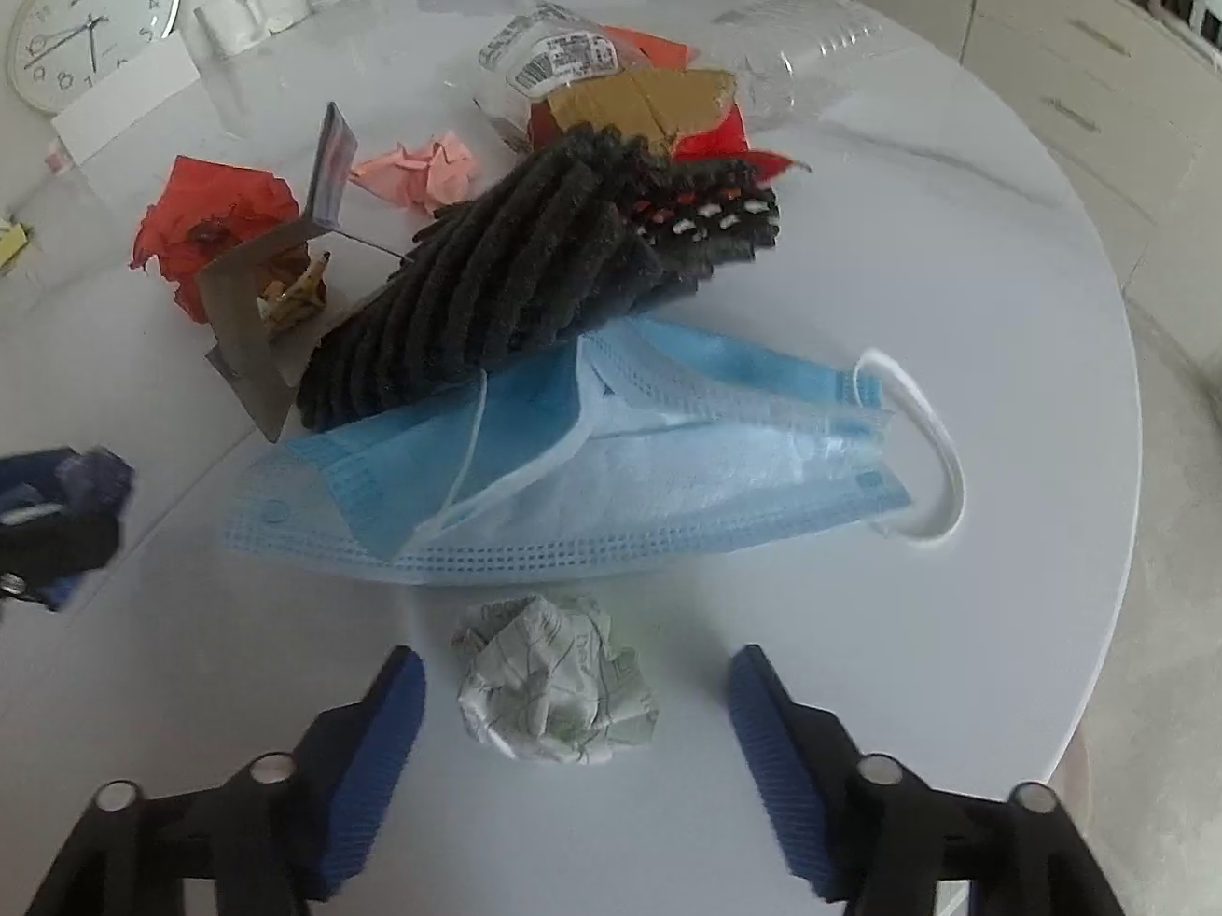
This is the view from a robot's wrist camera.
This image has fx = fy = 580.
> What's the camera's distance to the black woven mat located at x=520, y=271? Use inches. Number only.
3.4
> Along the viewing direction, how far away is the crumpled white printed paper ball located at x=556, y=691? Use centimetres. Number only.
10.2
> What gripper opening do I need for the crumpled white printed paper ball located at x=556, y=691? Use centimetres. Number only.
3.8
